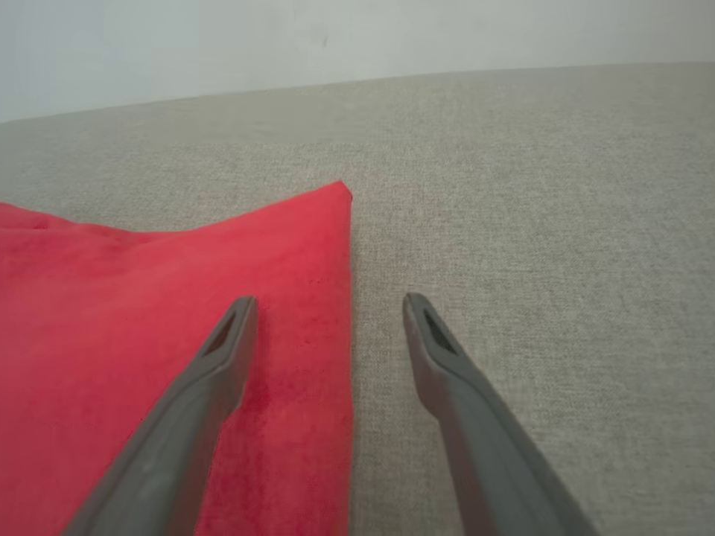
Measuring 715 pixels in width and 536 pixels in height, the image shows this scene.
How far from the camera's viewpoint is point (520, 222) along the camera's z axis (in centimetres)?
17.2

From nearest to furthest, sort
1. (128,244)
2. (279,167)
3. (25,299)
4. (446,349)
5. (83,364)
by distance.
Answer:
(446,349), (83,364), (25,299), (128,244), (279,167)

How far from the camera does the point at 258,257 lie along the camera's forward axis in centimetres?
13.9

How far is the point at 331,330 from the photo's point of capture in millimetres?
117

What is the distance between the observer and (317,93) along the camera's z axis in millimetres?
312

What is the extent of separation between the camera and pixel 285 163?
226 millimetres

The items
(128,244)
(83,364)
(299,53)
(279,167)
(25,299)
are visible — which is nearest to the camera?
(83,364)

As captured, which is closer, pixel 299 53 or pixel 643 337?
pixel 643 337

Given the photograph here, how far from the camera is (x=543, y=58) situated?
0.453 m

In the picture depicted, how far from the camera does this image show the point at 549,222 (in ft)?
0.558

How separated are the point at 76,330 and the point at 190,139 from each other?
18.3 centimetres

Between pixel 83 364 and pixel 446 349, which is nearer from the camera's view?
pixel 446 349

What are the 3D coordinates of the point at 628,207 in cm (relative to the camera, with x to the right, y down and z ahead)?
(12.6, -2.8, 17.3)

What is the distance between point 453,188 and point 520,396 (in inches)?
4.36

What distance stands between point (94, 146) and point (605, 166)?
348 mm

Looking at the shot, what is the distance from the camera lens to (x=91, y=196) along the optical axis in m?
0.223

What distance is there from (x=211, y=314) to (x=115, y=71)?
1.873 feet

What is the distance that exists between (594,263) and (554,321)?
37mm

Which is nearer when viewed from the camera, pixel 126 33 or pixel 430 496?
pixel 430 496

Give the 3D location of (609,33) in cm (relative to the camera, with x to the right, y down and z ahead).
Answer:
(28.5, -26.5, 42.7)

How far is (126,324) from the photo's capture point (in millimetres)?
124

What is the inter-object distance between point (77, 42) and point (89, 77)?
0.046 metres

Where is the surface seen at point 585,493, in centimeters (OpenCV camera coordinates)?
(6.6, 6.5, 10.1)
